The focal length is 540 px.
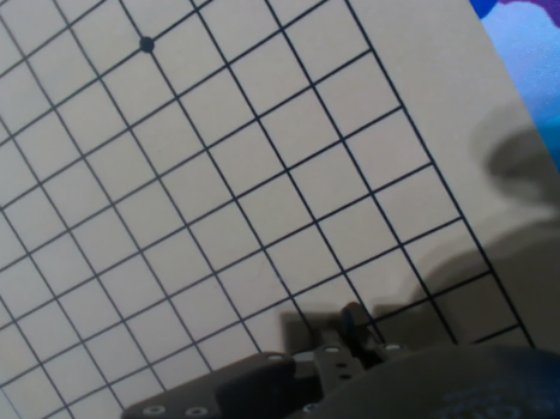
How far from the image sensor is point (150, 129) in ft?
0.699

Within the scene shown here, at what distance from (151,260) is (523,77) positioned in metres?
0.155

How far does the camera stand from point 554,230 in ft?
0.641

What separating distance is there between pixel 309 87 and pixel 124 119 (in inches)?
2.95

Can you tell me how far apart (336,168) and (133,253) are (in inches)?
3.61

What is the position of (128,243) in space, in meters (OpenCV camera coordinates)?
(-0.063, 0.014, 0.225)

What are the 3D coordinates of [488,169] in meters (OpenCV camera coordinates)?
(0.073, -0.014, 0.195)

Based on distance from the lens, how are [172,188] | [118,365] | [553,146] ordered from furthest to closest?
1. [118,365]
2. [172,188]
3. [553,146]

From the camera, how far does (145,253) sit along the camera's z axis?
0.224m

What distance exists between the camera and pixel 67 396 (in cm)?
24.5

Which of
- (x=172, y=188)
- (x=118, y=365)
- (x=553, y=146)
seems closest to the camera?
(x=553, y=146)

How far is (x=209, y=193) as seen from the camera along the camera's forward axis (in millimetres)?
214

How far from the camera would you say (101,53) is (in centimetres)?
21.0

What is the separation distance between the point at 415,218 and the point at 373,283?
0.030 meters

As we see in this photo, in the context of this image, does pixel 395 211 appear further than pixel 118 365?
No

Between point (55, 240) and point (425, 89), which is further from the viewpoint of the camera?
point (55, 240)

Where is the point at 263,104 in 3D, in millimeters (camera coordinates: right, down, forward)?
(-6, -39, 204)

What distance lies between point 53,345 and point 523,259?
0.199 meters

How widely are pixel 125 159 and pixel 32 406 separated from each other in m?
0.129

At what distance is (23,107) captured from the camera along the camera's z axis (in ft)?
0.722

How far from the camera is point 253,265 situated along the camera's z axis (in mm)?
217

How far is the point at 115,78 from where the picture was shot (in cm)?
21.1

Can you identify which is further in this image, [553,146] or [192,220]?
[192,220]
